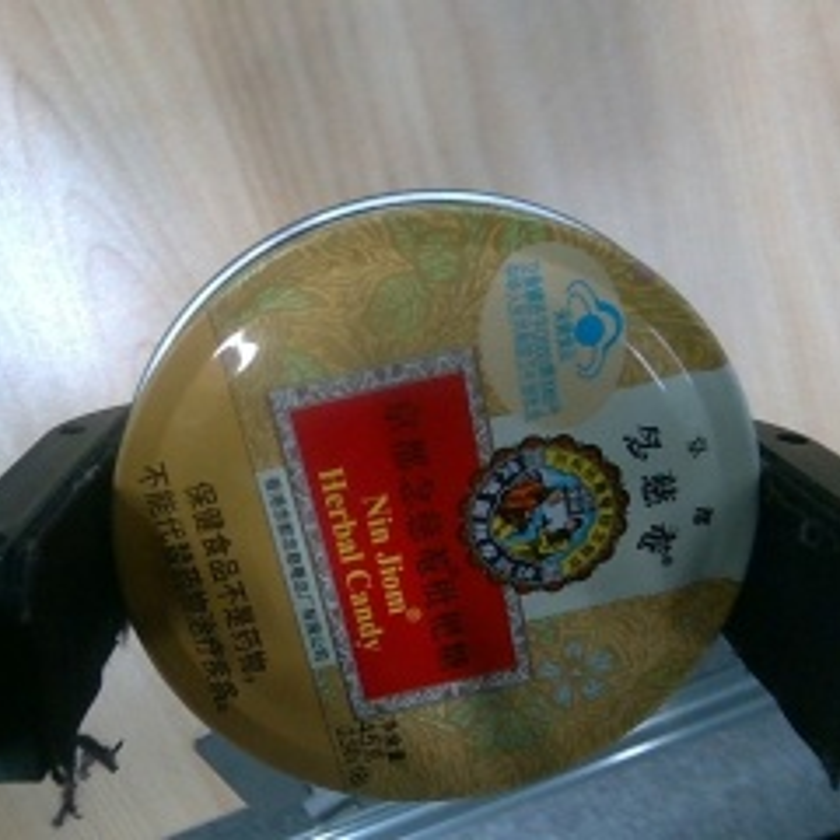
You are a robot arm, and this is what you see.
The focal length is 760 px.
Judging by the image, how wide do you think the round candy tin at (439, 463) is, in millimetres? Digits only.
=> 68
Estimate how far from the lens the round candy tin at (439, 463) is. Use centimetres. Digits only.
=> 8
